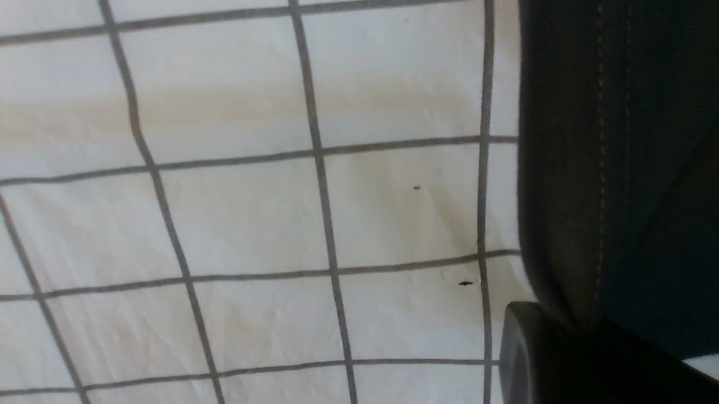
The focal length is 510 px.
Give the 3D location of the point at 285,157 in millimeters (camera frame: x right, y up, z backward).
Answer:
(-23, 15, -150)

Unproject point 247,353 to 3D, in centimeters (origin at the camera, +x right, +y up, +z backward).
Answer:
(-4.0, -5.1, -17.9)

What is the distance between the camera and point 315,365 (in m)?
0.18

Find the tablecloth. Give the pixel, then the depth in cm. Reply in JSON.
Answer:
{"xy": [225, 224], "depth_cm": 15.9}

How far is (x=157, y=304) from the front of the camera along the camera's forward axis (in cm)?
17.0

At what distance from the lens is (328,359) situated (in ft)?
0.59

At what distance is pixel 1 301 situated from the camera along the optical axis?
0.17m

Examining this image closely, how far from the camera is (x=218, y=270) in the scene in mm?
165

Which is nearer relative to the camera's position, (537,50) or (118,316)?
(537,50)

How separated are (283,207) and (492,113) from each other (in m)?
0.07

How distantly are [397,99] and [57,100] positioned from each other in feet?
0.31

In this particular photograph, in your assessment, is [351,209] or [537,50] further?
[351,209]

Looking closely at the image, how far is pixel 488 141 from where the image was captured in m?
0.15

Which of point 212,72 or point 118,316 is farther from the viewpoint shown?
point 118,316

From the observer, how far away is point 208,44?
0.445 ft

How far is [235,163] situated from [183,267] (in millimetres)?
41

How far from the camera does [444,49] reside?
0.14m

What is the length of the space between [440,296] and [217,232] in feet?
0.25
